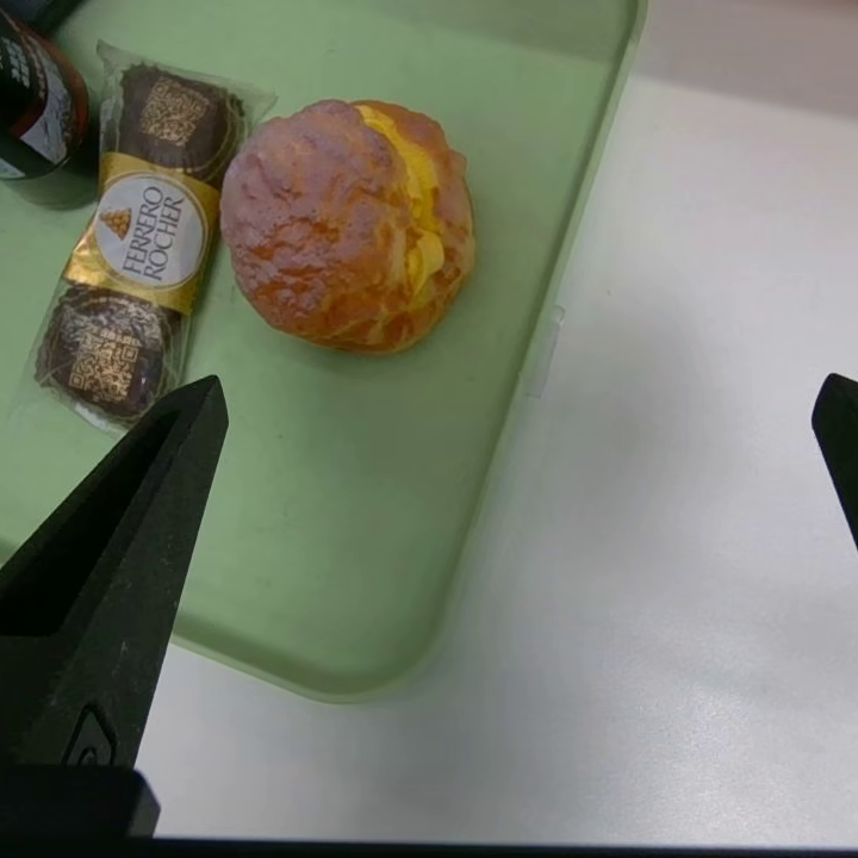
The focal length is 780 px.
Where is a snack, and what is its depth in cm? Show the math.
Pixel: (346, 198)
Endpoints: (223, 227), (472, 227)
Apparent size = 472 - 223 = 249 px
True size: about 7.2 cm
Distance from the camera = focal length * true size / apparent size = 780 * 7.2 / 249 = 22.6 cm
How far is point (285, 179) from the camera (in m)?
0.204
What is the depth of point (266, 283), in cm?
21.6
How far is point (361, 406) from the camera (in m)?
0.256
